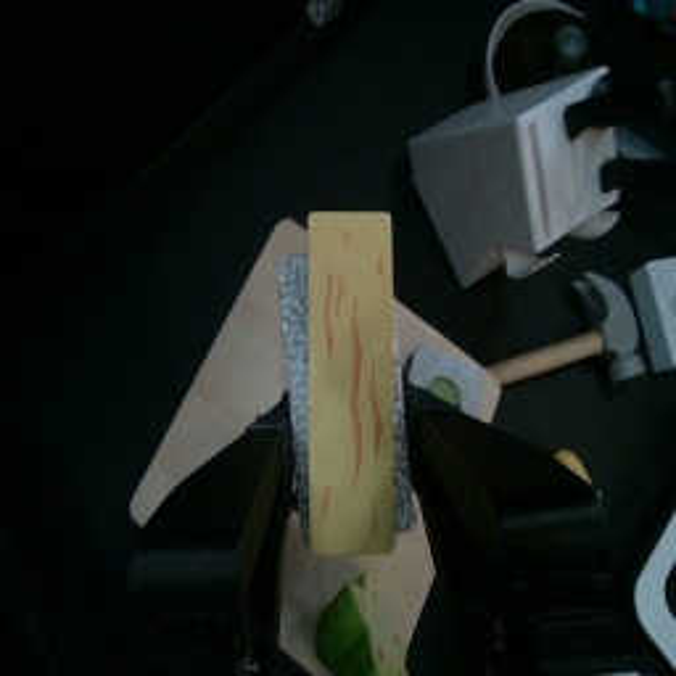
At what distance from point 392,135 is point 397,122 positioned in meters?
0.011

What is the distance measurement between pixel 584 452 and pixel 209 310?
0.313 metres

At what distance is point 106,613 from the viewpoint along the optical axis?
11.55 inches

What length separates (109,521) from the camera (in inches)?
11.92

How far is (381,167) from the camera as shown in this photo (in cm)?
36.1

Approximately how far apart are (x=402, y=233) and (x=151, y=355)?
0.217 m

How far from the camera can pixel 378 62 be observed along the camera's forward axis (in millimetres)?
382

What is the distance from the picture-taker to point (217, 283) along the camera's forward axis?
0.334m

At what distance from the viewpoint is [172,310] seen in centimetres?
32.9

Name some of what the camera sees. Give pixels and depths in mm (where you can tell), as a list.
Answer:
- toy hammer (603, 331): 326 mm
- white block (518, 172)
- yellow wooden block (352, 378)

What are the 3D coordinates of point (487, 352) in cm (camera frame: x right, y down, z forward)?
(12.1, 0.7, 34.0)

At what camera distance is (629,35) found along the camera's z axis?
0.403 meters

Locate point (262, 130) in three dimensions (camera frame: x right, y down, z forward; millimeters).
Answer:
(-67, -137, 358)

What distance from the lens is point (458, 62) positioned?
38.3 centimetres

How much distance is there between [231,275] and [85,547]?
185 millimetres
